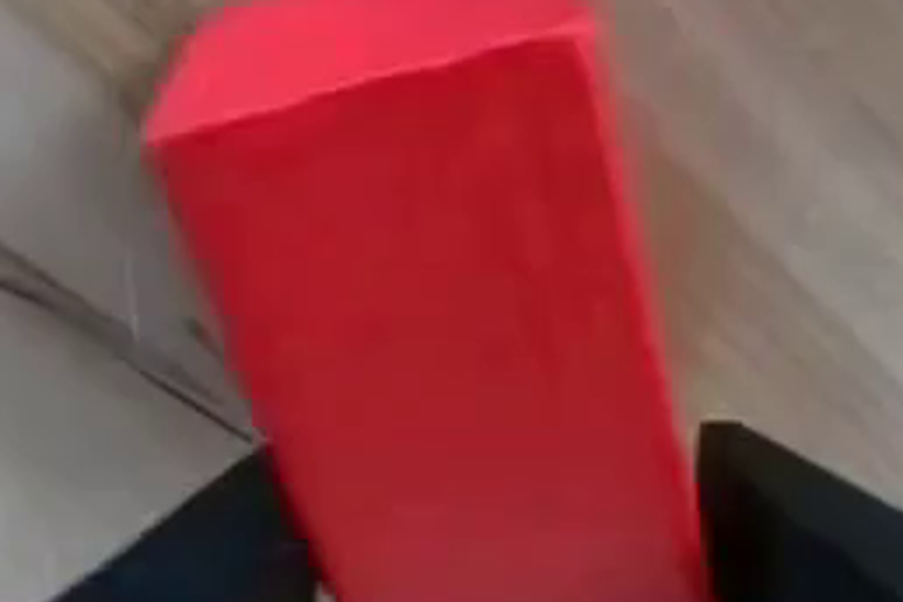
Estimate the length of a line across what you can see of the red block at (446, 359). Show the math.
Real span ~ 2.7 cm
Edge pixels: (254, 405), (653, 310)
Apparent span = sqrt((653 - 254)**2 + (405 - 310)**2) = 410 px
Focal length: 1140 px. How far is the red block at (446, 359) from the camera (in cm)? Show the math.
Depth = focal length * real span / apparent span = 1140 * 2.7 / 410 = 7.5 cm
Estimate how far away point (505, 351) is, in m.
0.076
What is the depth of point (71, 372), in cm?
11.4
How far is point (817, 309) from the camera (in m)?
0.111
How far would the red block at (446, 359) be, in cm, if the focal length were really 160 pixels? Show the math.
Depth = focal length * real span / apparent span = 160 * 2.7 / 410 = 1.1 cm
